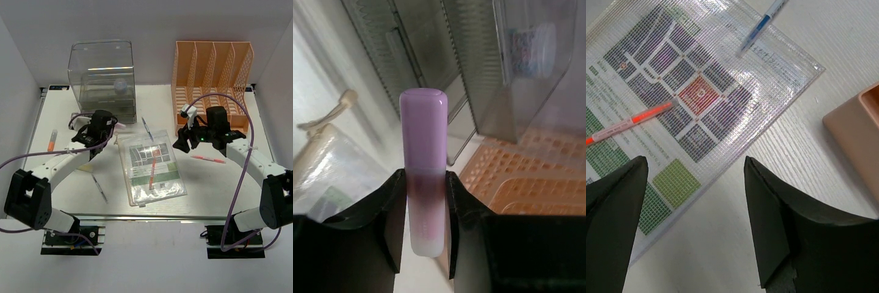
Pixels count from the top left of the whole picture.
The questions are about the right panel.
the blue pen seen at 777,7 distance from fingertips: 22.7 cm
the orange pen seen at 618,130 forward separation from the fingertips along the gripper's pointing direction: 10.4 cm
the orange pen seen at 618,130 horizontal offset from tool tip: left: 9.1 cm
